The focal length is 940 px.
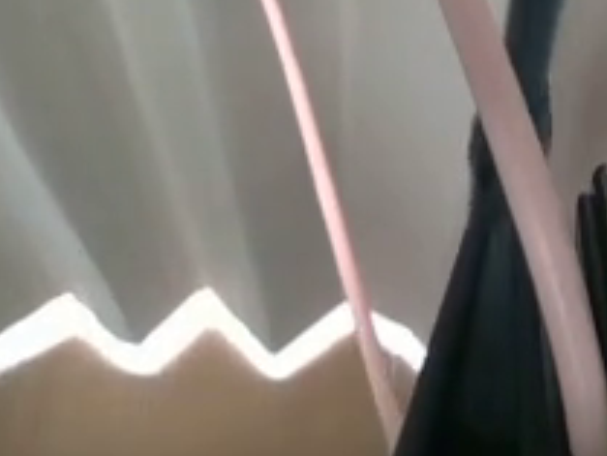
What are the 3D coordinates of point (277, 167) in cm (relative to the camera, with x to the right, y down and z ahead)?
(-2.0, -5.6, 90.7)

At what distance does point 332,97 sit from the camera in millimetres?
813

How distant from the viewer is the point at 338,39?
75.3cm

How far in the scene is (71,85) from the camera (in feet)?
2.642

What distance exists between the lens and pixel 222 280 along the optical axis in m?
1.105

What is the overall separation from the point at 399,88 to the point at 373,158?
10.2cm

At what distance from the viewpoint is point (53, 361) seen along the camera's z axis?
3.784 ft

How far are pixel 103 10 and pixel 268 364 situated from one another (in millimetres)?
516

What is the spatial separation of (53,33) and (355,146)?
0.877 feet

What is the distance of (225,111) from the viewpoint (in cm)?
84.2

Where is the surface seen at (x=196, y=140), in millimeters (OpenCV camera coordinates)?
(-90, -77, 881)

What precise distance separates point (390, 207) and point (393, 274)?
4.89 inches

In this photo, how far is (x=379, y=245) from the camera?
1.015 meters

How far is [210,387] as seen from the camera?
112.2 centimetres

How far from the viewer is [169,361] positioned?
1143mm

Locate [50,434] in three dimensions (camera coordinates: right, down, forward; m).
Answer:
(-0.268, 0.227, 1.111)
